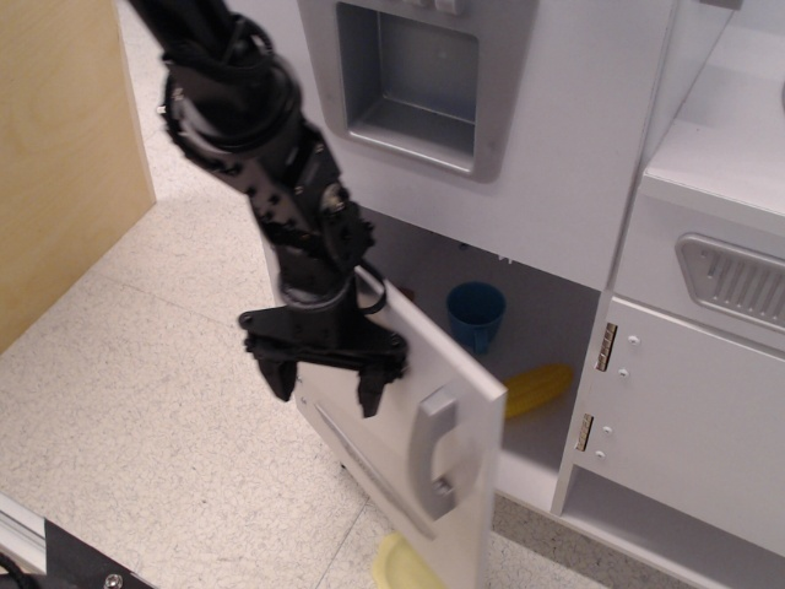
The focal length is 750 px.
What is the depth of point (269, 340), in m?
0.456
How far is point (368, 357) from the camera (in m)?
0.455
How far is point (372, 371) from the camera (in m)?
0.444
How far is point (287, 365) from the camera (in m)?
0.482
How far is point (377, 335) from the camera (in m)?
0.443
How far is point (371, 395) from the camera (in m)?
0.459
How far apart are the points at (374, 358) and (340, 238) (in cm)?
10.2
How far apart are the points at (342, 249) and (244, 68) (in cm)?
13.6
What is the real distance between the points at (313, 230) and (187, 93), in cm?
10.1
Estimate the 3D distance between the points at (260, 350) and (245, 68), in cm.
23.0
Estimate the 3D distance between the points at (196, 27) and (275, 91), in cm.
5.4
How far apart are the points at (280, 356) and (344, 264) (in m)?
0.105
